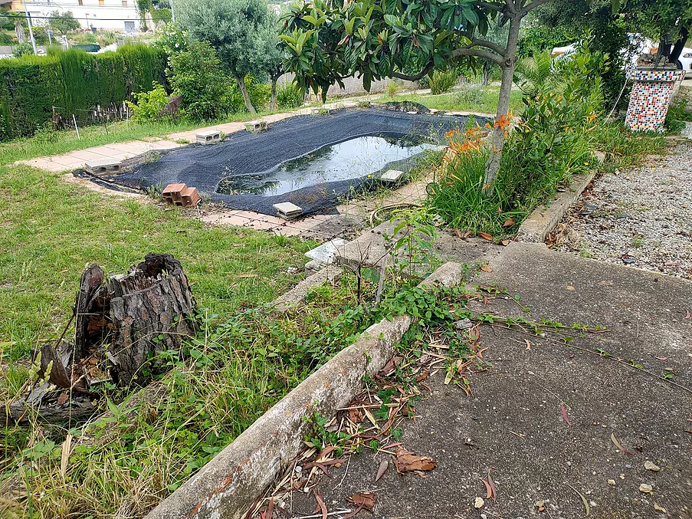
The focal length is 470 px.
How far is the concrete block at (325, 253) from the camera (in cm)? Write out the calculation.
Endpoints: (306, 257), (345, 240)
Physical size ≈ 34.7 cm
Apparent size = √((345 - 306)² + (257 - 240)²) = 43 px
Depth = focal length × physical size / apparent size = 470 × 34.7 / 43 = 379.3 cm
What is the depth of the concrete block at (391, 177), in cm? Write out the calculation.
Endpoints: (380, 175), (401, 178)
Physical size ≈ 27.1 cm
Apparent size = √((401 - 380)² + (178 - 175)²) = 21 px
Depth = focal length × physical size / apparent size = 470 × 27.1 / 21 = 606.5 cm
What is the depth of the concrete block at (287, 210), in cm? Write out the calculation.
Endpoints: (276, 213), (302, 209)
Physical size ≈ 29.2 cm
Apparent size = √((302 - 276)² + (213 - 209)²) = 26 px
Depth = focal length × physical size / apparent size = 470 × 29.2 / 26 = 527.8 cm
